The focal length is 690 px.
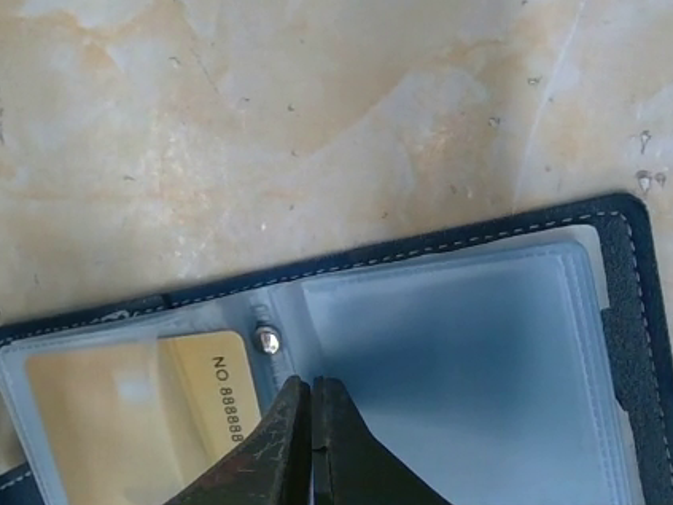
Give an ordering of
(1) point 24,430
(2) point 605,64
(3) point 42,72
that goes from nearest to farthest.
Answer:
(2) point 605,64, (3) point 42,72, (1) point 24,430

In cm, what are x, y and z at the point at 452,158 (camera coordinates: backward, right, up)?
(-13.6, 2.3, 1.8)

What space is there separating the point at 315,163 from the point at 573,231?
0.053 meters

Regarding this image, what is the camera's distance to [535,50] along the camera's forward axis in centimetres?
12.7

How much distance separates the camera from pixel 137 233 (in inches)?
6.30

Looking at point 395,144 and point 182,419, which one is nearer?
point 395,144

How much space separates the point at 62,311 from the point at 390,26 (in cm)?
10.5

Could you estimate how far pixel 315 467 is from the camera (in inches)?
3.93

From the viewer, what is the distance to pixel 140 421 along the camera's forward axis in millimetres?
167

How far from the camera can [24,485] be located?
0.187 metres

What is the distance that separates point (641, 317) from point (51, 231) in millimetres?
134

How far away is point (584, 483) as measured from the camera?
0.459 ft

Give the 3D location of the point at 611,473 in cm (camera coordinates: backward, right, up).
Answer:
(-13.8, 5.6, -4.5)

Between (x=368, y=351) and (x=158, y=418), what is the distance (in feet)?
0.185

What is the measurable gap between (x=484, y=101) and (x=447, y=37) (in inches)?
0.54

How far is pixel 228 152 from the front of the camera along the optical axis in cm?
14.9

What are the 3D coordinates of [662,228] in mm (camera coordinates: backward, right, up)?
(-127, 60, 4)

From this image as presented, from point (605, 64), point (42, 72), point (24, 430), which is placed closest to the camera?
point (605, 64)

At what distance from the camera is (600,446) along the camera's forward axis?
0.137 meters

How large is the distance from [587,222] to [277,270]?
0.213 feet

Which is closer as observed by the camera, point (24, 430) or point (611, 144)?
point (611, 144)

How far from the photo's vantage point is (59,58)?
0.155m
